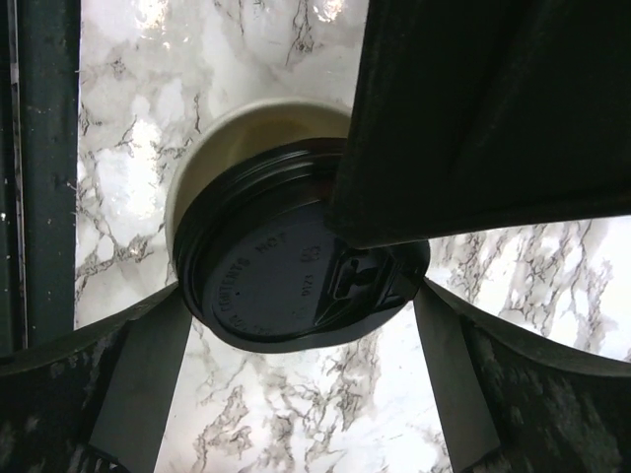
Operator: Depth-wise, which is further back, the surface at (144, 234) or the surface at (236, 355)?
Robot: the surface at (236, 355)
Operator: Measure how much further back the surface at (168, 104) is relative to the surface at (80, 391).
Robot: 13.6 cm
Operator: I want to know how far the surface at (60, 316) is from the camera.
Robot: 25.2 cm
Operator: what depth is the surface at (79, 411) at
Robot: 7.8 cm
Operator: So how far is the surface at (60, 316) from the surface at (144, 234)?
Robot: 8.4 cm
Operator: Between the surface at (80, 391) and the surface at (168, 104), what's the distance?
Robot: 17.6 cm
